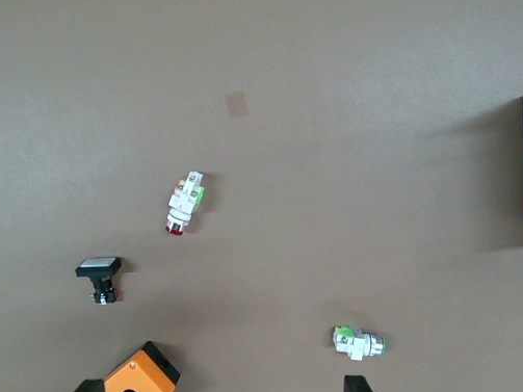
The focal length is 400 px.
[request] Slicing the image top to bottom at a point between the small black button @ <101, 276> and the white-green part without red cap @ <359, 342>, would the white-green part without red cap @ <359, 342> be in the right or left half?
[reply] Right
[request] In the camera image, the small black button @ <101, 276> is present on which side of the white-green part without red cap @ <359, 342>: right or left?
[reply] Left
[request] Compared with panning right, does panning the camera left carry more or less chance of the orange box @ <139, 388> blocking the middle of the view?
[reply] More
